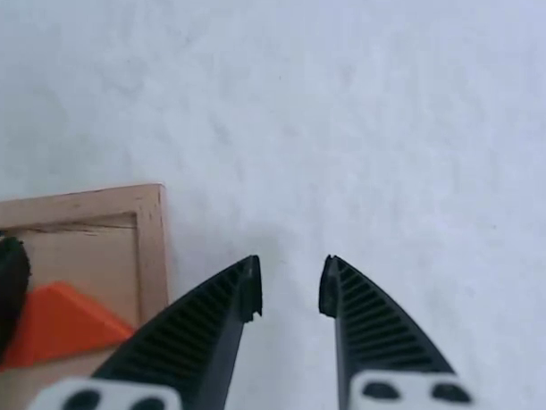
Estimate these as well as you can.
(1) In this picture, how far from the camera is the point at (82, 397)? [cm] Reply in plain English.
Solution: It's roughly 7.6 cm from the lens.
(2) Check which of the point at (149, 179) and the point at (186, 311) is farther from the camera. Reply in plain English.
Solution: The point at (149, 179) sits farther back.
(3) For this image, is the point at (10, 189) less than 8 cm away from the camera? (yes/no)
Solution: no
